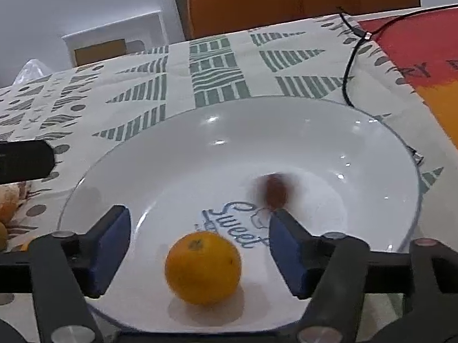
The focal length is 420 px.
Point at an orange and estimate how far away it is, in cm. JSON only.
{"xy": [203, 266], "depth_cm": 18.6}
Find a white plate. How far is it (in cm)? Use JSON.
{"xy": [190, 172], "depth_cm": 29.5}
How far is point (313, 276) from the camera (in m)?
0.091
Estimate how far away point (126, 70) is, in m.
0.555
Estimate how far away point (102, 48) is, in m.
1.806
